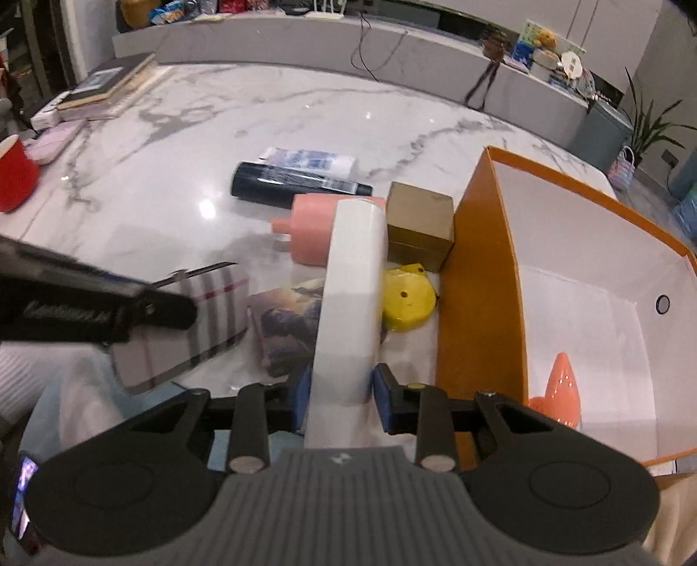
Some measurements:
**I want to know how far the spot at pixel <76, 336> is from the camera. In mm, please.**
76mm

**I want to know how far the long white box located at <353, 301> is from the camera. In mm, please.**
148mm

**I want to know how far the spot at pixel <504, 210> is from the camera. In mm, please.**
171mm

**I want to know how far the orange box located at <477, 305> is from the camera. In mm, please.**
187mm

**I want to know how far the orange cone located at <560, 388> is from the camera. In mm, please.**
134mm

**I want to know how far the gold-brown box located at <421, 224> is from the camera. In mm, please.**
256mm

